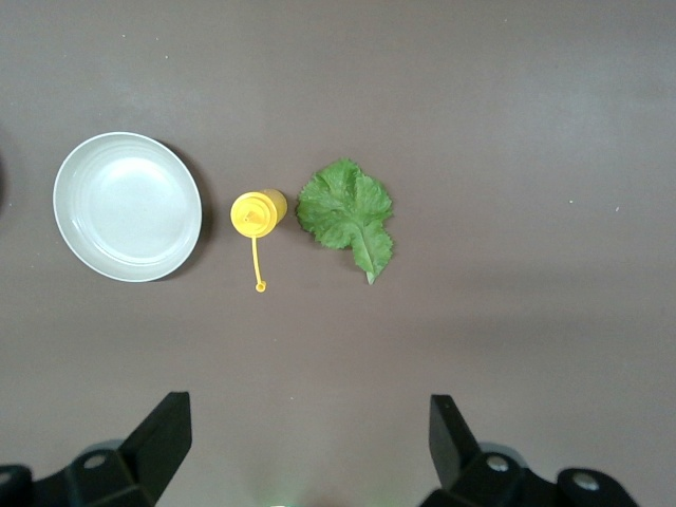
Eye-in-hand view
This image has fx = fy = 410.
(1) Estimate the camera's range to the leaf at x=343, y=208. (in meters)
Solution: 0.546 m
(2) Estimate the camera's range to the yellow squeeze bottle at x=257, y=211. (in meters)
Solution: 0.409 m
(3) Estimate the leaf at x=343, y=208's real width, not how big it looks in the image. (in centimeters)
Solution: 13.9 cm
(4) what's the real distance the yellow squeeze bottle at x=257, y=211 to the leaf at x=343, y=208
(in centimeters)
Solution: 16.4 cm
